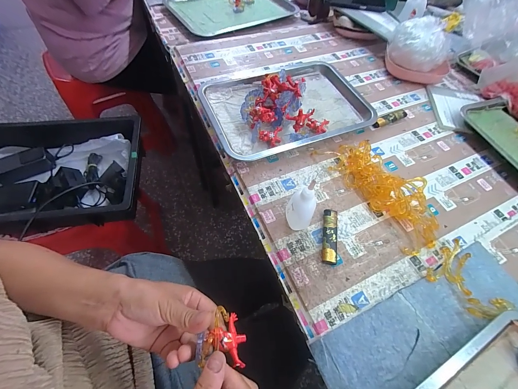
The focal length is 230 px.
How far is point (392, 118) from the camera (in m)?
0.462
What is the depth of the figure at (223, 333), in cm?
24.6
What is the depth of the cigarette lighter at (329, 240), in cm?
33.0
